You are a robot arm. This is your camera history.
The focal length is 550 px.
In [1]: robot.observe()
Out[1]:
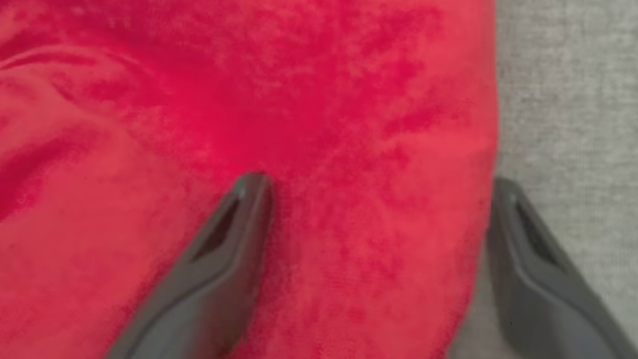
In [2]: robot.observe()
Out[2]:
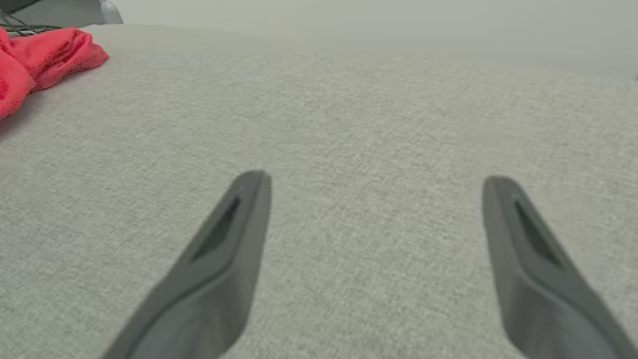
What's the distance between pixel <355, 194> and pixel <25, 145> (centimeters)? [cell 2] 22.2 centimetres
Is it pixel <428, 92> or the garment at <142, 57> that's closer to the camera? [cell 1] pixel <428, 92>
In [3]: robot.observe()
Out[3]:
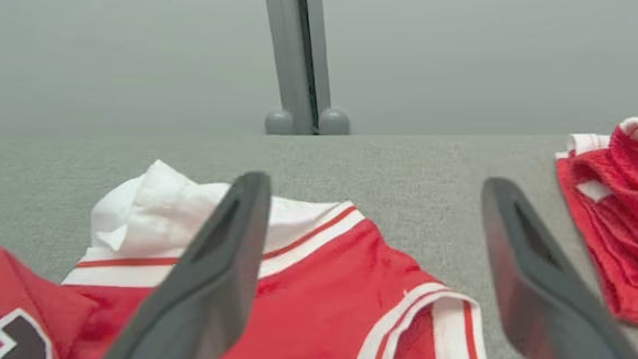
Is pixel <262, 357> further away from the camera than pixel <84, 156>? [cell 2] no
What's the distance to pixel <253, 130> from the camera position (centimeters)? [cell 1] 10.9 centimetres
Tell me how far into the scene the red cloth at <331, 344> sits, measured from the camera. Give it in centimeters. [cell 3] 21.5 centimetres
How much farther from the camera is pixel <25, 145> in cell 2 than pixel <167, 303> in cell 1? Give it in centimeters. 26.9 centimetres
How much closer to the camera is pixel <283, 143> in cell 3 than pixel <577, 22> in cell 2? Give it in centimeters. 15.8 centimetres
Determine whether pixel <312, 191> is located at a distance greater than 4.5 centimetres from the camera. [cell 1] yes
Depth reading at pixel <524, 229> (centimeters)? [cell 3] 8.9 centimetres
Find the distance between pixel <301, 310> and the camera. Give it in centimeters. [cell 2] 19.7 centimetres
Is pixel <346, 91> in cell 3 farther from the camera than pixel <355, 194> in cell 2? yes
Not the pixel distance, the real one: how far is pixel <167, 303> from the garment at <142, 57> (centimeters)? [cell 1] 6.3 centimetres
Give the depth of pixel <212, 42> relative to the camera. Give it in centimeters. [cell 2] 48.4 centimetres
